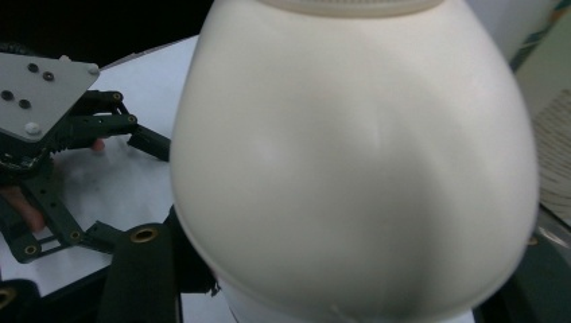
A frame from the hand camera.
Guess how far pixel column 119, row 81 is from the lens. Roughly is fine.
33 cm.
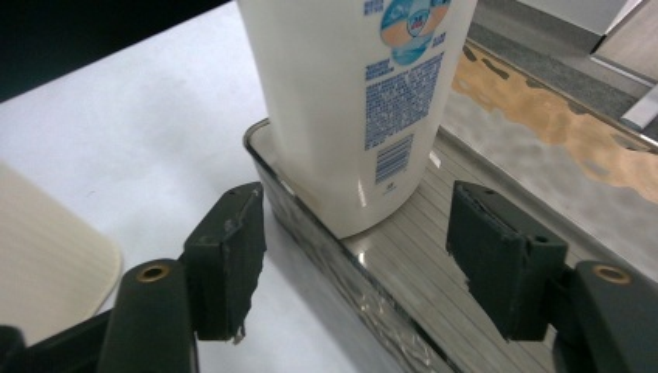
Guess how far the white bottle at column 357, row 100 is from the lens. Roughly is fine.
13 cm.
